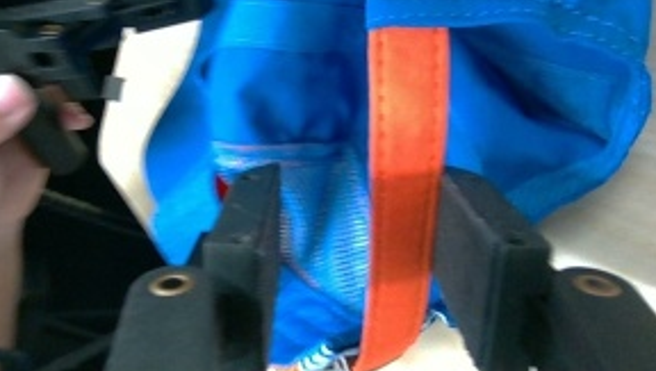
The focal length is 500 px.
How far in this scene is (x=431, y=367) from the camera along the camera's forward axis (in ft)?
0.613

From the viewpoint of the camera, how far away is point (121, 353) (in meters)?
0.060

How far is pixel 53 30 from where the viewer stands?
0.191 meters

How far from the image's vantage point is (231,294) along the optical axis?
7.7 cm

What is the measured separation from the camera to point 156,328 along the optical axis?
0.064 meters

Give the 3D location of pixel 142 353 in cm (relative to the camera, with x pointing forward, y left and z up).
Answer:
(6.0, 2.3, -2.1)

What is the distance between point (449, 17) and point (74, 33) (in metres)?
0.159

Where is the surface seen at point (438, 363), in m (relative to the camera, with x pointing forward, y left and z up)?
(0.185, -0.040, -0.065)

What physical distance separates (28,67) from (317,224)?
0.138 m

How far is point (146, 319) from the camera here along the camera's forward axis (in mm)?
65

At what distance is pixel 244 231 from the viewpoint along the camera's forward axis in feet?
0.261

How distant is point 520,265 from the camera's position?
7.2 centimetres

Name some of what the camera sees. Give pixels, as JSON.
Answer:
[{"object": "orange band", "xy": [406, 128]}]

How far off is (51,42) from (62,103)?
83 millimetres

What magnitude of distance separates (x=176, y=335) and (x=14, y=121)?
0.634 ft
